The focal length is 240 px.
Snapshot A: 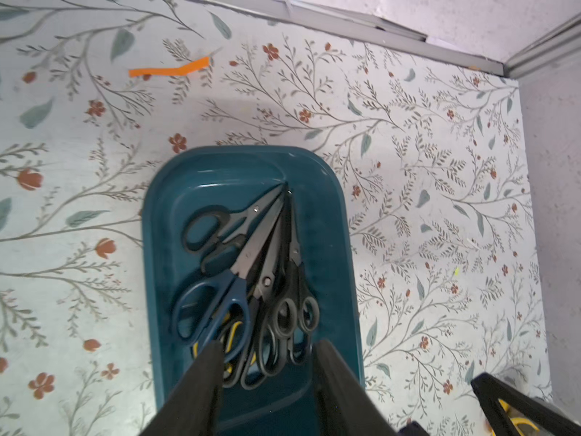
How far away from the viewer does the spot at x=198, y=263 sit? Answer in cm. 21.6
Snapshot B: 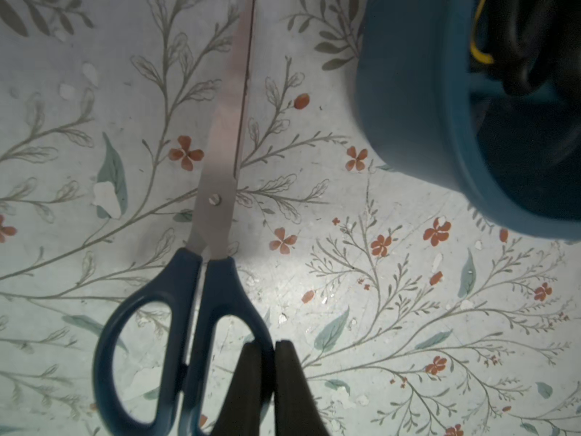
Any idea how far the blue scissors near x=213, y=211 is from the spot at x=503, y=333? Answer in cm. 20.4
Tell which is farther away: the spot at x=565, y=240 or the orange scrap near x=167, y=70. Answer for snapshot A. spot at x=565, y=240
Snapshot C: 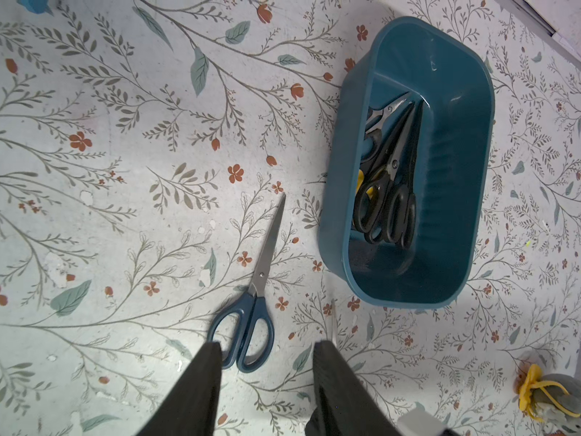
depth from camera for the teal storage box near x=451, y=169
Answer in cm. 29.4
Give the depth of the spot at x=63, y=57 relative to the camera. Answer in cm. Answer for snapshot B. 8.9
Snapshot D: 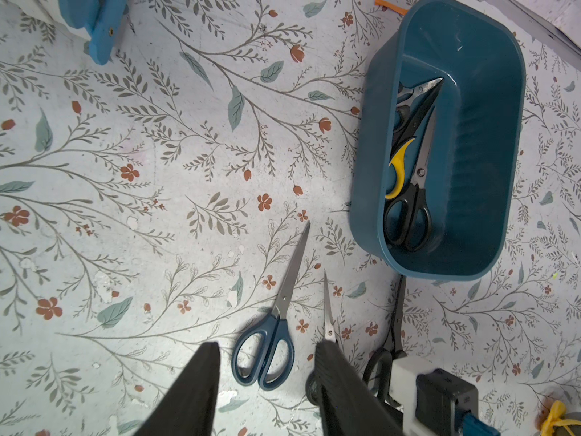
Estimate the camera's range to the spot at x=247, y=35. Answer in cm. 22.6
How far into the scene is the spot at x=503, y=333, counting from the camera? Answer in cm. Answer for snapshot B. 17.4
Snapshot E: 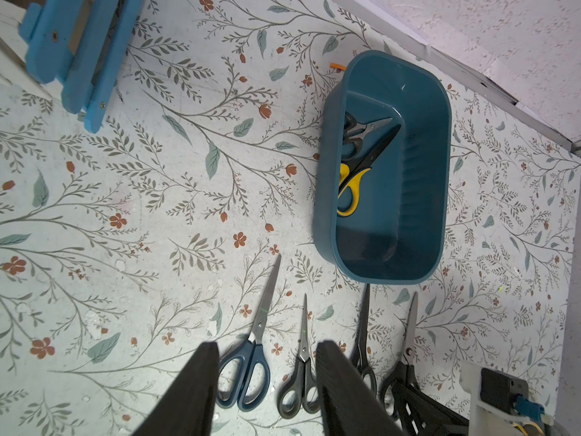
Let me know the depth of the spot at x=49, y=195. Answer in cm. 20.9
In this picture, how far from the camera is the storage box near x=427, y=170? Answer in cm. 34.4
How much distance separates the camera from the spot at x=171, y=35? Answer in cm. 24.4
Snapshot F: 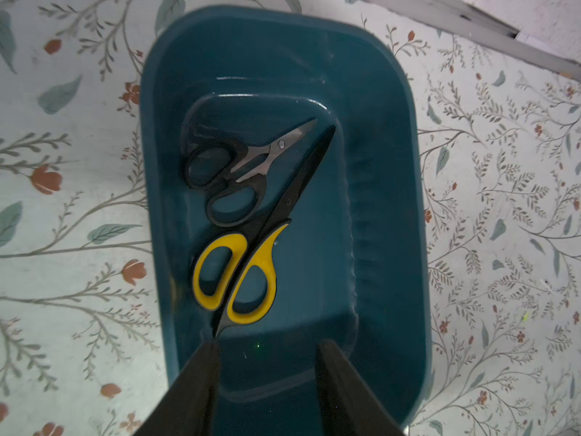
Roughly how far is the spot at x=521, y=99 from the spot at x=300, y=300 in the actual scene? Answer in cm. 32.4
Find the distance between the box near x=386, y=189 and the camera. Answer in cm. 18.8
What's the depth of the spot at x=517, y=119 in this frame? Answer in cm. 28.4
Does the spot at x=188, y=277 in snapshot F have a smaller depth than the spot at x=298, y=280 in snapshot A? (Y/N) Y.
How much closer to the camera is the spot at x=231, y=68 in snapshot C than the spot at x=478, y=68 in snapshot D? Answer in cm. 8.3
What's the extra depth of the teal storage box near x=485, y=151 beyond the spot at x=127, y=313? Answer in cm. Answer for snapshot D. 8.4
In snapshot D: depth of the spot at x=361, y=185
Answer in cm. 25.2
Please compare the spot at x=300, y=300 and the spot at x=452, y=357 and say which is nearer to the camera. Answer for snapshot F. spot at x=300, y=300
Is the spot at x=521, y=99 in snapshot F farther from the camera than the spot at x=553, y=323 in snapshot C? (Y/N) N.
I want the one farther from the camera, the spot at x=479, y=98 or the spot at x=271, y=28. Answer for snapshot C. spot at x=479, y=98
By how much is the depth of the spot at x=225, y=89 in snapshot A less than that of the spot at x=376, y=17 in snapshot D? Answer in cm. 3.6
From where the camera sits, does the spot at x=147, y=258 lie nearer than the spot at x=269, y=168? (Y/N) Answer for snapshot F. Y.
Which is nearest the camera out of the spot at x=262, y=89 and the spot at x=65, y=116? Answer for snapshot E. spot at x=65, y=116
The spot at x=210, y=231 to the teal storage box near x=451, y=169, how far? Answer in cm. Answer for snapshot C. 27.7
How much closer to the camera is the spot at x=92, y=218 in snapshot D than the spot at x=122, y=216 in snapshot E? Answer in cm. 3.5
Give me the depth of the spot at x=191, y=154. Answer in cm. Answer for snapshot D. 21.7
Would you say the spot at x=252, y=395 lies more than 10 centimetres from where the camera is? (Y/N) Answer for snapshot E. Y.
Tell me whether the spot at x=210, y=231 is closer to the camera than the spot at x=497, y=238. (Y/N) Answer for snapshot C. Y.
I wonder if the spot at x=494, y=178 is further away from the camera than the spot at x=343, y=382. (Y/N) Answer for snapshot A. Y.
